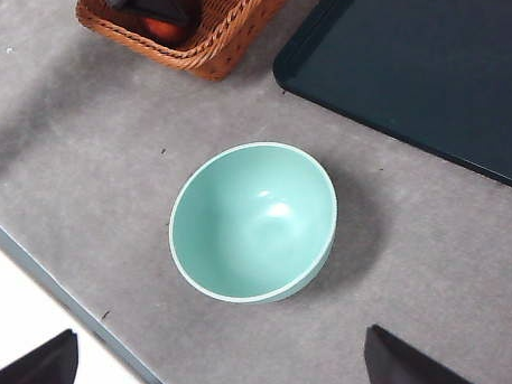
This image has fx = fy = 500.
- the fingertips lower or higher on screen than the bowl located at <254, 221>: Lower.
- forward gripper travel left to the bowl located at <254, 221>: 10.6 in.
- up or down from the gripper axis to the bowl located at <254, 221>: Down.
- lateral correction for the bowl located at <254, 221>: Right.
